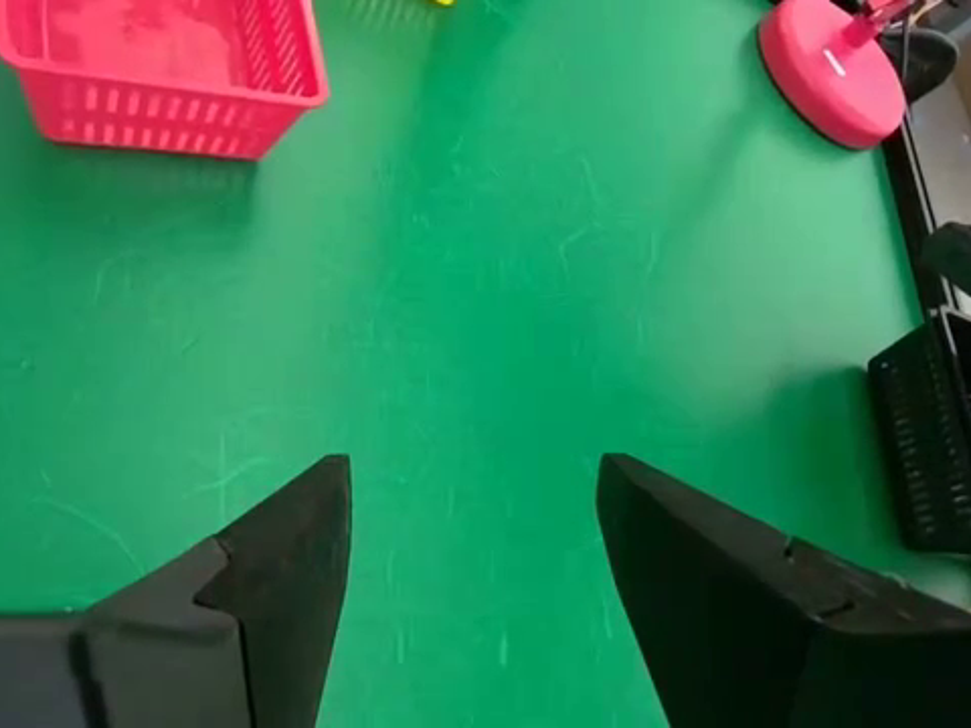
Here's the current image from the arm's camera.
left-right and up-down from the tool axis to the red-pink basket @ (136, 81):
left by 106 millimetres, then up by 68 millimetres
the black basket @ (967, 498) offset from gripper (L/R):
right by 294 millimetres
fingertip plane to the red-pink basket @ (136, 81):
148 millimetres
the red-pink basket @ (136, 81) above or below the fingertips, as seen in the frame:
above
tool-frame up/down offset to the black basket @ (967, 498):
down by 138 millimetres
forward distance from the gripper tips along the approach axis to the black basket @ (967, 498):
214 millimetres
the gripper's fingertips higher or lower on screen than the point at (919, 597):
higher
